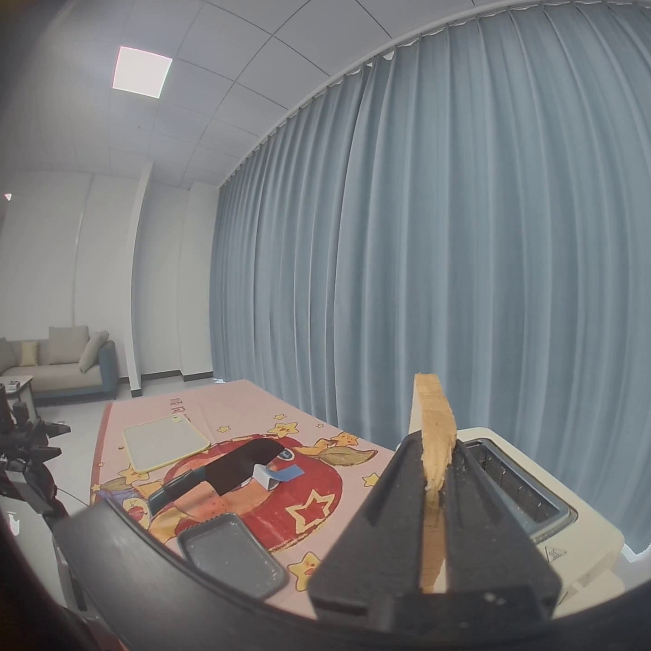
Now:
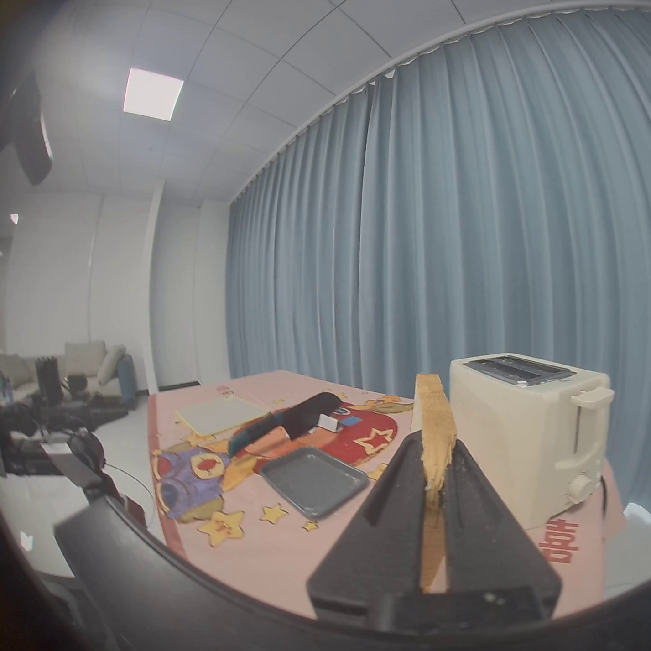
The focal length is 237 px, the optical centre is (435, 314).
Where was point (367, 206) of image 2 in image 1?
[349, 199]
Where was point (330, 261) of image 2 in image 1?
[308, 256]
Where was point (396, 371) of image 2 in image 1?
[371, 384]
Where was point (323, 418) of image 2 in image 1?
[257, 470]
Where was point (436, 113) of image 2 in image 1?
[434, 99]
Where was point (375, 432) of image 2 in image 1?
[313, 496]
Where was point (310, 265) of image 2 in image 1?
[289, 260]
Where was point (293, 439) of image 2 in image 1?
[221, 494]
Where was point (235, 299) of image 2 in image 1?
[218, 288]
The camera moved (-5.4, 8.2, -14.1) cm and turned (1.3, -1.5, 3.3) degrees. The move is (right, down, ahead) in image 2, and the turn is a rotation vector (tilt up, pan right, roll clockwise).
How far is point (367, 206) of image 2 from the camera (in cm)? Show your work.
Match in image 1: (349, 199)
Lens distortion: too large to triangulate
Depth ~ 132.1 cm
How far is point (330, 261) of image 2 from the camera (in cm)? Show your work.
Match in image 1: (308, 256)
Lens distortion: too large to triangulate
Depth ~ 152.9 cm
